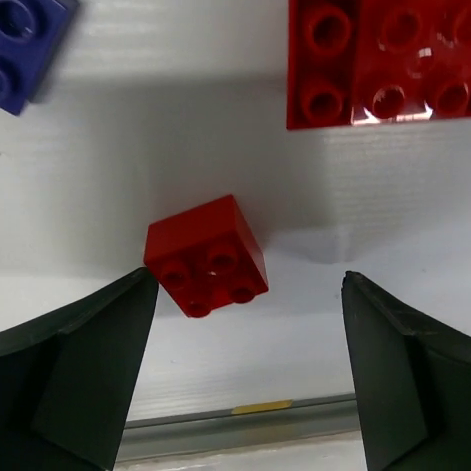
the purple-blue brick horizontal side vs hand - left
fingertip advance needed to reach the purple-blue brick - 0.8 cm
